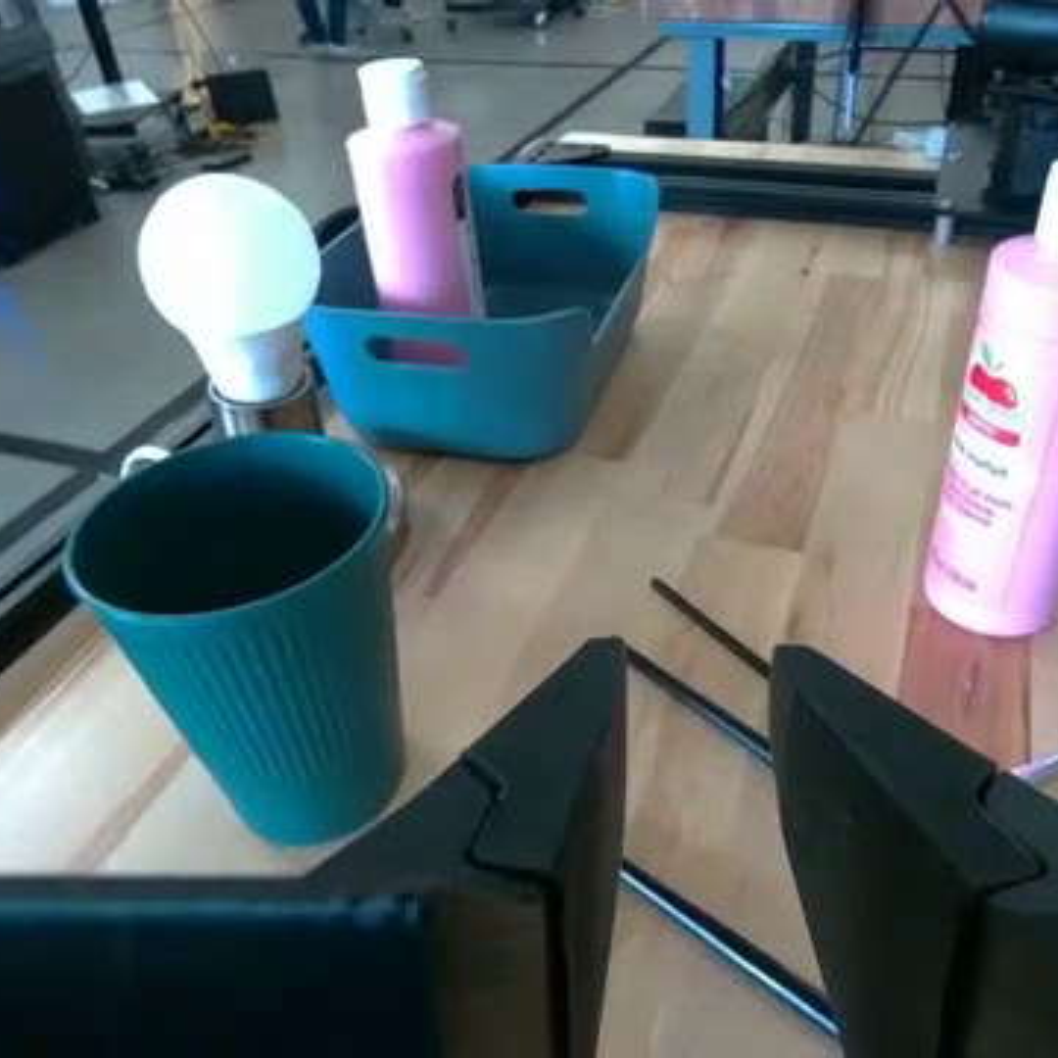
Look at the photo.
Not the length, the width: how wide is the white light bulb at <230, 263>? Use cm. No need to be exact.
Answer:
Roughly 5 cm
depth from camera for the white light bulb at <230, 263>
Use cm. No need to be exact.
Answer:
Roughly 31 cm
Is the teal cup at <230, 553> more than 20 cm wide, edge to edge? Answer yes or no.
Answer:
No
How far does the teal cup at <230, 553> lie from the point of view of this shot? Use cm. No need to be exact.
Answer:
Roughly 29 cm
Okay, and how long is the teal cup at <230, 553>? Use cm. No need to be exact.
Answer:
Roughly 11 cm
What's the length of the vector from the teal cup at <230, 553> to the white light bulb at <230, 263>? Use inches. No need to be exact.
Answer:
Roughly 4 in
